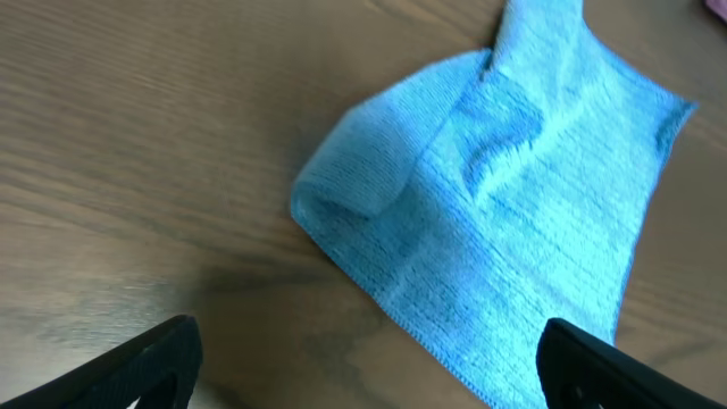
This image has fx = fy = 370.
[INFO] sideways alignment to the cloth seen at [475, 183] (centimeters; count right as positive): 6.8
[INFO] the cloth seen at [475, 183] along-axis offset from the gripper tips (centimeters): 13.9
